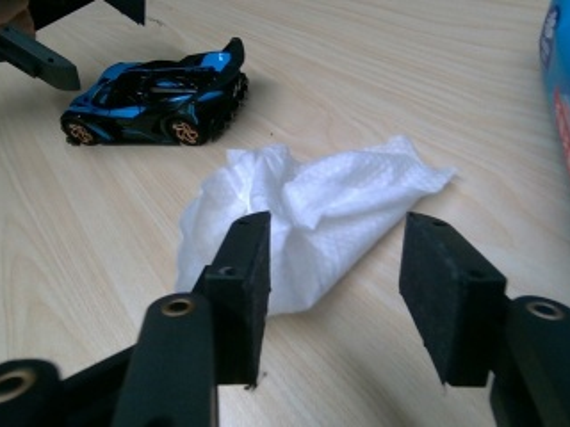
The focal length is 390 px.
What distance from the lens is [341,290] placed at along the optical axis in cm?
15.3

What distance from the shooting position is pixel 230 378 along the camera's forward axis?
0.246ft

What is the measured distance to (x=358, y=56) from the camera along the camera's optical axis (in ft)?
0.849

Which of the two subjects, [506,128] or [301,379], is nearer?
[301,379]

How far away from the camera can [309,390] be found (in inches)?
5.23

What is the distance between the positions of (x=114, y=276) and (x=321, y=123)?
137mm

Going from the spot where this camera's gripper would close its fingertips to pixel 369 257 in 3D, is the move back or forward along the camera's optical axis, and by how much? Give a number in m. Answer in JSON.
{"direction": "forward", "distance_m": 0.048}

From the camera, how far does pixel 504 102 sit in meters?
0.194

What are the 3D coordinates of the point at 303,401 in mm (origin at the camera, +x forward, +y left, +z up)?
(131, -6, -64)

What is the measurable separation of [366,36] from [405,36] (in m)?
0.028

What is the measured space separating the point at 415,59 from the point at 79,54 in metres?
0.345

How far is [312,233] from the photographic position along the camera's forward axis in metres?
0.162

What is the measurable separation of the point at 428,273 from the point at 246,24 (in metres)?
0.320

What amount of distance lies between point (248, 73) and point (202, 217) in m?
0.159

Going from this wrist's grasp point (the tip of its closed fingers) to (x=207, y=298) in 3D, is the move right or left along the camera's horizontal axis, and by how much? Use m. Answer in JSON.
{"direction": "left", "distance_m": 0.027}

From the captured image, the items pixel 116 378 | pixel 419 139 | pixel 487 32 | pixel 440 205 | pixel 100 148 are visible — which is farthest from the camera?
pixel 100 148

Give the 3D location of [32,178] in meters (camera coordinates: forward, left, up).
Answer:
(0.272, 0.173, 0.024)

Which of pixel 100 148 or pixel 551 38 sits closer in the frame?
pixel 551 38

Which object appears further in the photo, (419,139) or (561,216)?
(419,139)

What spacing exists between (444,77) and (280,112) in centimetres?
9.9

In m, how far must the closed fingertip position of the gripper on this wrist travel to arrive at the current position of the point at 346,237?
0.050

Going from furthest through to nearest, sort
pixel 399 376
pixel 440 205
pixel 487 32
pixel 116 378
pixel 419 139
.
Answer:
pixel 487 32, pixel 419 139, pixel 440 205, pixel 399 376, pixel 116 378

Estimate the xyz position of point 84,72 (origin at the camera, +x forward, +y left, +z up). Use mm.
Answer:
(370, 188, 133)

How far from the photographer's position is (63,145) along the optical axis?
290 mm

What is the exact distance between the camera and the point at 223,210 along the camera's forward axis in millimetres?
164

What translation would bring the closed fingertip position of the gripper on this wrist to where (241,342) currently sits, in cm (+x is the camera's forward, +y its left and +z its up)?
(-4.0, 2.1, -1.8)

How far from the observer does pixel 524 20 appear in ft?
0.767
